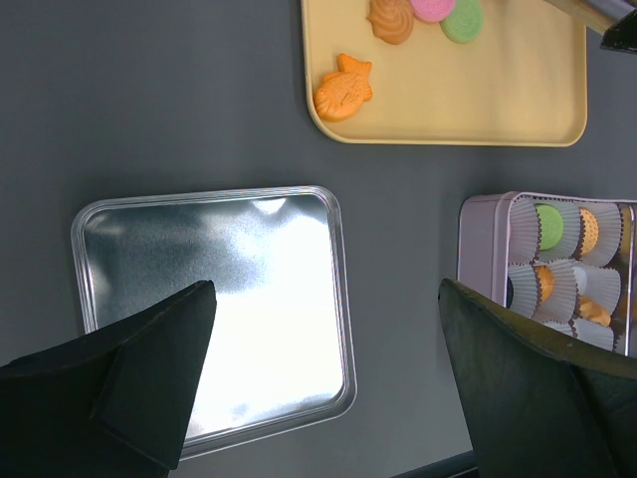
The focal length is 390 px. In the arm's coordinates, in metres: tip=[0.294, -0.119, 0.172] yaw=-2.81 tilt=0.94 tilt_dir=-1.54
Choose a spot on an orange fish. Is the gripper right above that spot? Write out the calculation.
Orange fish: pixel (343, 90)
Spot straight below the gripper: (252, 268)
Error right in the picture ~ 0.065 m
Error up in the picture ~ 0.135 m
Picture right, in the arm's axes = (cos(yaw), sin(yaw)) = (cos(-2.81), sin(-2.81)) = (-0.946, -0.326)
Picture up, in the arm's axes = (-sin(yaw), cos(yaw)) = (0.326, -0.946)
Move = error right * picture right + error up * picture up = 0.065 * (-0.946, -0.326) + 0.135 * (0.326, -0.946) = (-0.017, -0.149) m
Goal = tip + move = (0.294, -0.119) + (-0.017, -0.149) = (0.277, -0.268) m
Distance to move = sqrt((-0.017)**2 + (-0.149)**2) = 0.150 m
Lined up (within 0.02 m)? 0.150 >= 0.02, so no
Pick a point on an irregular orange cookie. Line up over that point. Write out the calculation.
Irregular orange cookie: pixel (390, 17)
Spot straight below the gripper: (252, 268)
Error right in the picture ~ 0.106 m
Error up in the picture ~ 0.201 m
Picture right, in the arm's axes = (cos(yaw), sin(yaw)) = (cos(-2.81), sin(-2.81)) = (-0.946, -0.326)
Picture up, in the arm's axes = (-sin(yaw), cos(yaw)) = (0.326, -0.946)
Move = error right * picture right + error up * picture up = 0.106 * (-0.946, -0.326) + 0.201 * (0.326, -0.946) = (-0.035, -0.225) m
Goal = tip + move = (0.294, -0.119) + (-0.035, -0.225) = (0.259, -0.344) m
Distance to move = sqrt((-0.035)**2 + (-0.225)**2) = 0.228 m
Lined up to begin with (within 0.02 m)? 0.228 >= 0.02, so no
